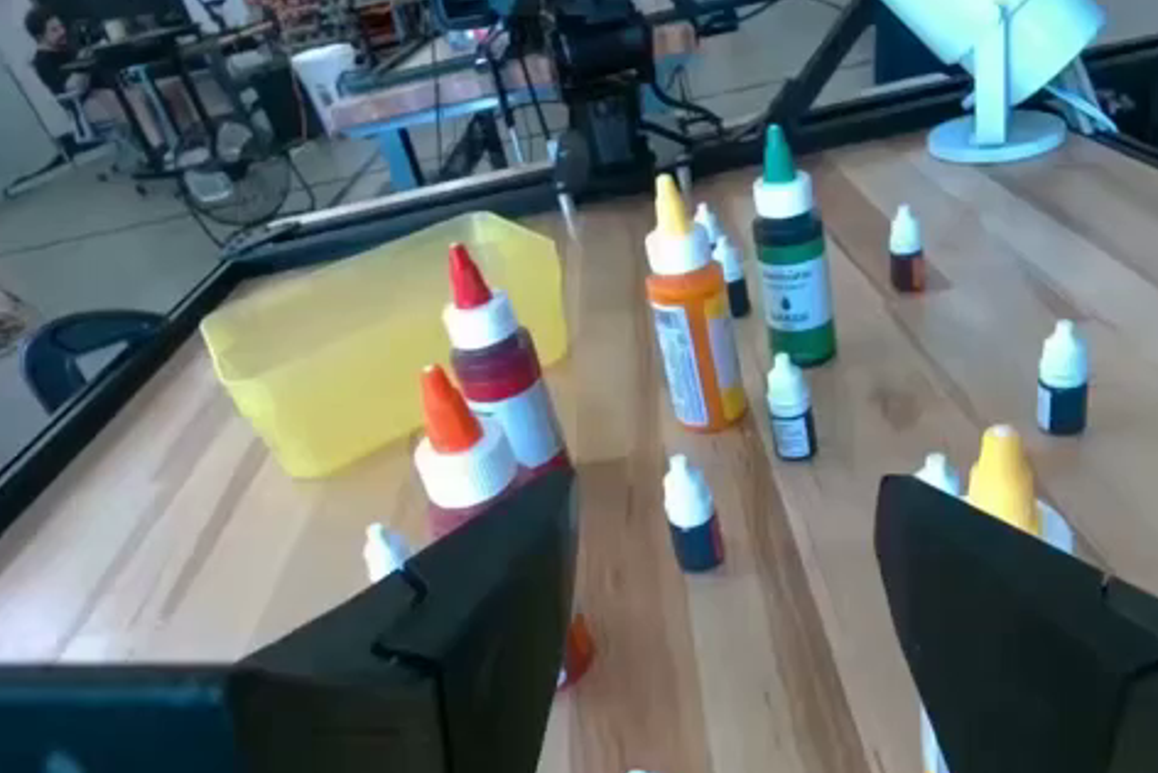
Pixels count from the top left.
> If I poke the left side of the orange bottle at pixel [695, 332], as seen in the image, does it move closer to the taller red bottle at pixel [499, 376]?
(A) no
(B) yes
(A) no
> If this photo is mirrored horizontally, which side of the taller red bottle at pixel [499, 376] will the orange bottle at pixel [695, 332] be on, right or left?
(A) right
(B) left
(B) left
